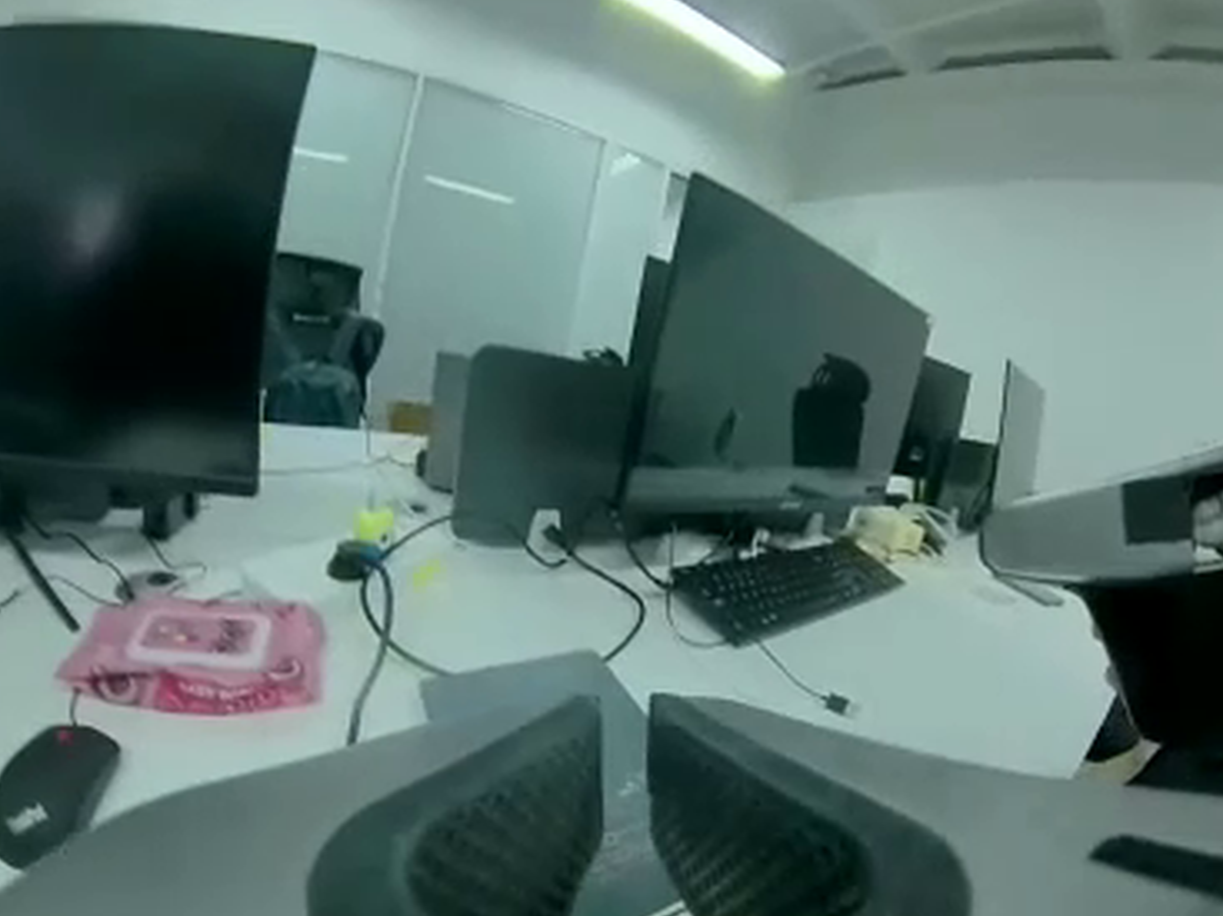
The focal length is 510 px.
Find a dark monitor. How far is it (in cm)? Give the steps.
Position in the image: (778, 381)
Edge pixels: (736, 512), (816, 240)
Size in the image = √((816 − 736)² + (512 − 240)²) = 284 px
Real size ≈ 38.2 cm
Depth = focal length × real size ÷ size in the image = 510 × 38.2 ÷ 284 = 68.6 cm
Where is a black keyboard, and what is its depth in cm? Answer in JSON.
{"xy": [771, 594], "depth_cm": 62.1}
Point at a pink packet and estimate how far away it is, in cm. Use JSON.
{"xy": [178, 657], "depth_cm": 26.6}
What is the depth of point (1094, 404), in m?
2.184
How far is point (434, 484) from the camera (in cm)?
82.5
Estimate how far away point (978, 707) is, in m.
0.457
